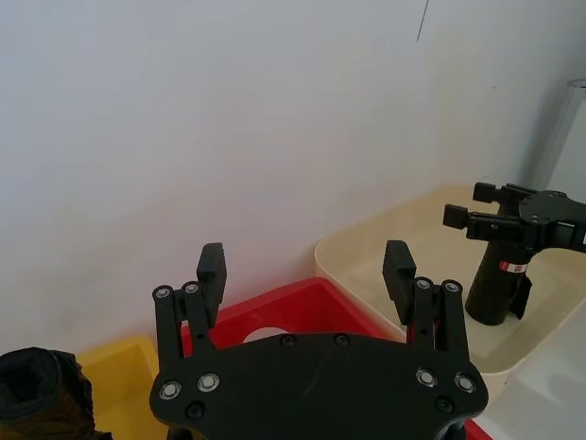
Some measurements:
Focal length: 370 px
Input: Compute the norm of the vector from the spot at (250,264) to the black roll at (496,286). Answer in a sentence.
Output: From the spot at (250,264) to the black roll at (496,286) it is 28.6 cm.
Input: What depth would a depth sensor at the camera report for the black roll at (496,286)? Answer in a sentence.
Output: The distance from the camera to the black roll at (496,286) is 42.9 cm.
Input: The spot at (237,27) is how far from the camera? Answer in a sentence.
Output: The distance between the lens and the spot at (237,27) is 29.5 cm.
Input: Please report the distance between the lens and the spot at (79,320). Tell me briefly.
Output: The depth of the spot at (79,320) is 31.9 cm.
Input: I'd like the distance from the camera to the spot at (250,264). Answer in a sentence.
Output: Relative to the camera, the spot at (250,264) sits at a depth of 42.4 cm.
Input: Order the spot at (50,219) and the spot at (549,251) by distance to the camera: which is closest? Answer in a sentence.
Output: Of the spot at (50,219) and the spot at (549,251), the lower depth value goes to the spot at (50,219).
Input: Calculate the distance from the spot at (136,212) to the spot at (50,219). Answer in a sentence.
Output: The spot at (136,212) and the spot at (50,219) are 6.2 cm apart.
